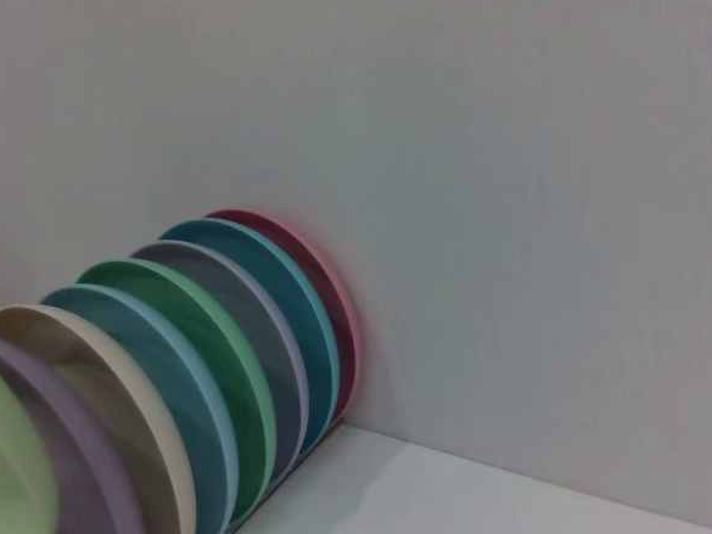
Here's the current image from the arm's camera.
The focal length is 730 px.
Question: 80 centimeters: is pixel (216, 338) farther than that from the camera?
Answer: Nope.

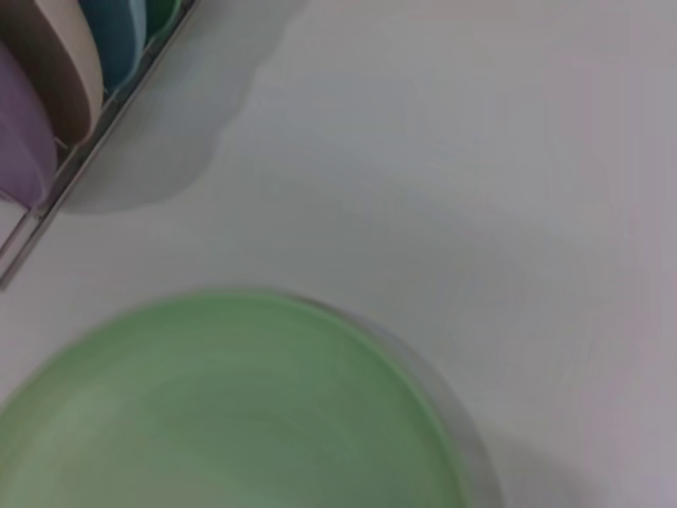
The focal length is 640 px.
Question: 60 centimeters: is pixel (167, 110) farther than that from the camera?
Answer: Nope.

